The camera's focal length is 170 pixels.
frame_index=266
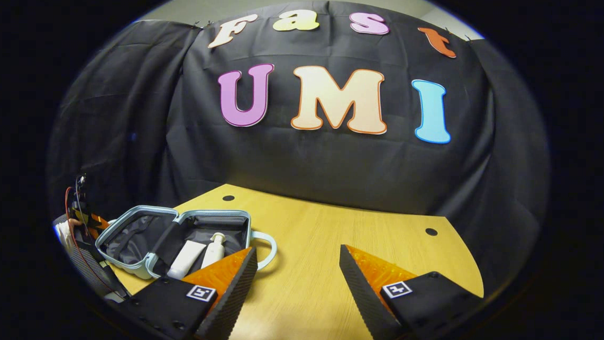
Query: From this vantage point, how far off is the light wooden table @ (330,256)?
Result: The camera is 15.6 in from the light wooden table @ (330,256).
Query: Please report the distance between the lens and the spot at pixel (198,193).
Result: Maybe 32.0 in.
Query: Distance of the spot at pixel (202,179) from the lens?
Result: About 31.2 in from the camera.
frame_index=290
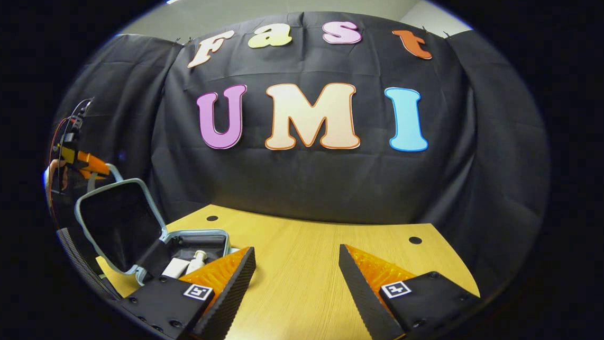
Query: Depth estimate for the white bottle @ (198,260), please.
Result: Close to 12.9 in.
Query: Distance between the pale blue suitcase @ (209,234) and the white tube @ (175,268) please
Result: Estimated: 7.2 in.
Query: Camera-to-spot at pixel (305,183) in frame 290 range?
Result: Close to 25.5 in.
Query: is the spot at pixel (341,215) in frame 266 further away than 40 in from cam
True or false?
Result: false
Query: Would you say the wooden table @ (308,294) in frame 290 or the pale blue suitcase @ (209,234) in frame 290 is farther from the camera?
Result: The pale blue suitcase is more distant.
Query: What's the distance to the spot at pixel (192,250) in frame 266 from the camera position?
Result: It's 12.4 in away.
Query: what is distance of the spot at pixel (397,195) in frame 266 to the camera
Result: Roughly 23.3 in.
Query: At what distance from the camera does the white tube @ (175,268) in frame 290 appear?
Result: That's 10.8 in.
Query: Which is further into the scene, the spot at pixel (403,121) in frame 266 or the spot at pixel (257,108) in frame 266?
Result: The spot at pixel (257,108) in frame 266 sits farther back.
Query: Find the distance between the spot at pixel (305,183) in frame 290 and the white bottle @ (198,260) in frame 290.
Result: roughly 19.2 in
